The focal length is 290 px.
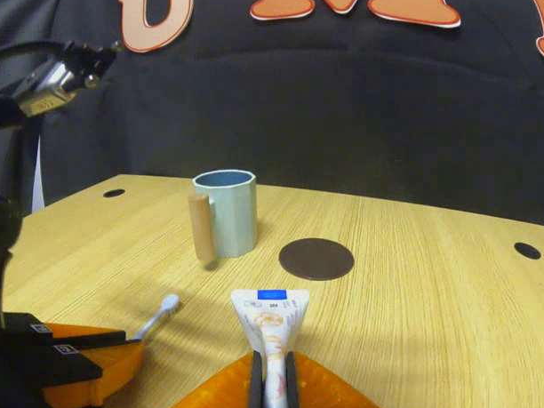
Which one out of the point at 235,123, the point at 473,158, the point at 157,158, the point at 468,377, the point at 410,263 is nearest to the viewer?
the point at 468,377

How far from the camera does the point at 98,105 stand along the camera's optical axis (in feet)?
2.071

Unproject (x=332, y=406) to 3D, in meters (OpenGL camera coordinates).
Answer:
(0.023, -0.084, -0.078)

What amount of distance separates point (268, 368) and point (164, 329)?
0.157m

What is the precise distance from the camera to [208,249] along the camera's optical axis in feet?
1.014

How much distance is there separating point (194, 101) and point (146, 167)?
0.264 m

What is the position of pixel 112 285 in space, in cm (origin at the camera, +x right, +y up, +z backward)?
(-18.9, -10.4, -28.4)

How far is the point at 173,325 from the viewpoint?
232 mm

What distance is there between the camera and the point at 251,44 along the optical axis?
448mm

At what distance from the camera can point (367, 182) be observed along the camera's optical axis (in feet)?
1.671

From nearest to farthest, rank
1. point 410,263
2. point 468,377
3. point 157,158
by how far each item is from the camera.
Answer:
point 468,377 < point 410,263 < point 157,158

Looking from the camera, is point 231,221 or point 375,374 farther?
point 231,221

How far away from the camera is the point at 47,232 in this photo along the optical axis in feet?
1.363

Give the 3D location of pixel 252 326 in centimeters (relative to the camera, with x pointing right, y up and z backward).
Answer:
(-1.1, -7.8, -14.7)

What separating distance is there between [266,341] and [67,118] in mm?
853

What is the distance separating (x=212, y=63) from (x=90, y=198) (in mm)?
433

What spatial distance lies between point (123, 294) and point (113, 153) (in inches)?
23.98

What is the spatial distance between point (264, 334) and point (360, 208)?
381mm

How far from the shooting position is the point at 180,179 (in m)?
0.656

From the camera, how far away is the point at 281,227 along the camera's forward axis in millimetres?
416

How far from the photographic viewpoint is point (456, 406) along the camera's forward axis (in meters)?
0.125

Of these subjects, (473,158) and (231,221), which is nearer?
(231,221)

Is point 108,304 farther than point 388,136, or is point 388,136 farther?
point 388,136
